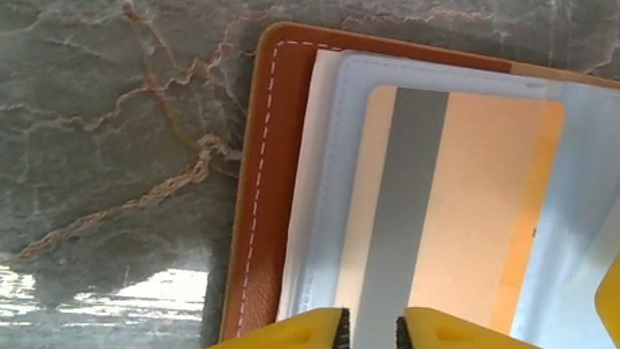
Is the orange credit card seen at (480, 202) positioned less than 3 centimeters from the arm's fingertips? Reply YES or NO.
NO.

